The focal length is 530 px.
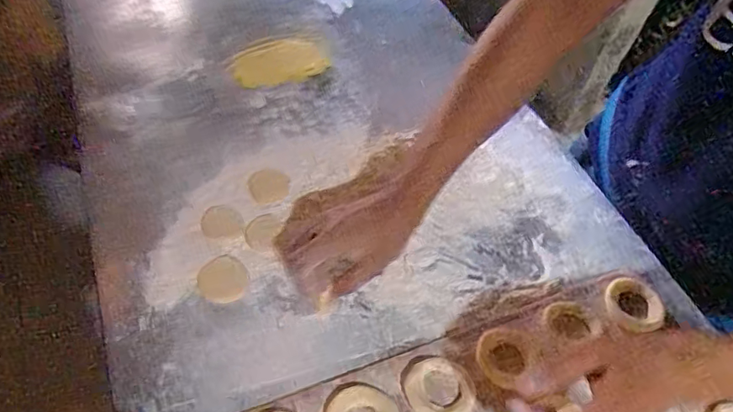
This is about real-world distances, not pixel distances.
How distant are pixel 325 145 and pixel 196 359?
12.77 inches

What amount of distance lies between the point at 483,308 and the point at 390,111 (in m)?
0.330

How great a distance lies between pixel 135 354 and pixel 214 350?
0.076m

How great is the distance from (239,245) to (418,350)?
0.229 metres

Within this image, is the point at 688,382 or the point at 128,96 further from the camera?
the point at 128,96

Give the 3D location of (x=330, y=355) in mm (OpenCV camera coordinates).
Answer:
(-38, 154, 549)

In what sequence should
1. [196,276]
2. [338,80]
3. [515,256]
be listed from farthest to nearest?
[338,80] → [515,256] → [196,276]

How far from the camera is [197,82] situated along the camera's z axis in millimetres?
753

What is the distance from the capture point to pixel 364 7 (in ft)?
2.953

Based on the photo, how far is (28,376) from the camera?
48.2 centimetres

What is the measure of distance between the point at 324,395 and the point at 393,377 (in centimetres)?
7.1

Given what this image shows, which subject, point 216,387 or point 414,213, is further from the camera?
point 414,213

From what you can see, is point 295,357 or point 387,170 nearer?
point 295,357

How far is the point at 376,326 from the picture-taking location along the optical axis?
1.887ft

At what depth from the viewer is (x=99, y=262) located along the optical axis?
0.571 meters

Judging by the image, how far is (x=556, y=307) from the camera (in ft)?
2.008

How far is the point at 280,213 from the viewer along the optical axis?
2.108 ft

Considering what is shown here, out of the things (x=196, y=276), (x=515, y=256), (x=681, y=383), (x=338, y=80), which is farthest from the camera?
(x=338, y=80)

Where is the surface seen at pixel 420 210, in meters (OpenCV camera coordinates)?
(0.056, 0.005, 0.565)

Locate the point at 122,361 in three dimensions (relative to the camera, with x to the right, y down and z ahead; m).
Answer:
(-0.239, 0.151, 0.509)

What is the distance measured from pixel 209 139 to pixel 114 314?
0.270 metres

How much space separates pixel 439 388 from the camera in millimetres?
532

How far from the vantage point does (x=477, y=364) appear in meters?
0.555
